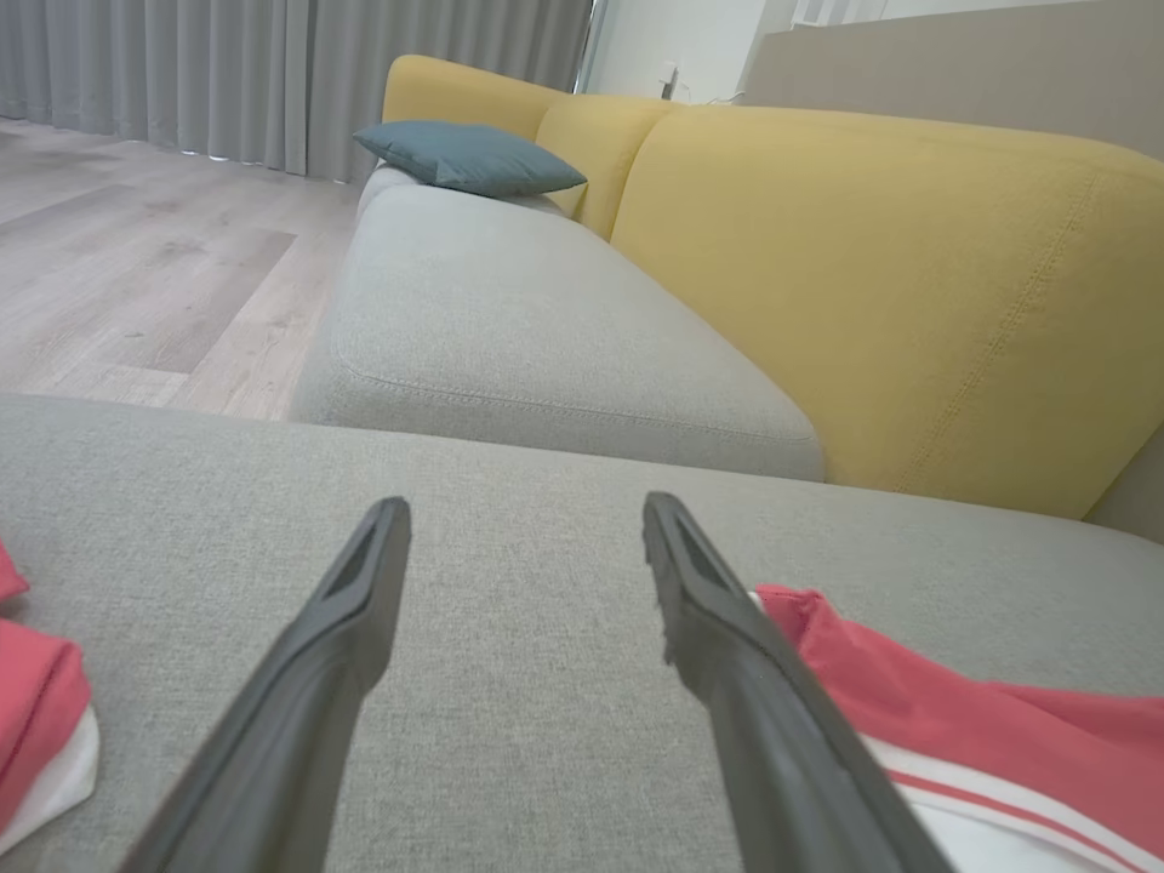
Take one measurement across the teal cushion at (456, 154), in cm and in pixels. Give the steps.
Physical span ≈ 65.7 cm
Edges: (354, 134), (585, 180)
Span in pixels = √((585 − 354)² + (180 − 134)²) = 236 px
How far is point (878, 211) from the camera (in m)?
0.676
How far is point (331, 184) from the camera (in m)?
3.166
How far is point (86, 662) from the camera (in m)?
0.187
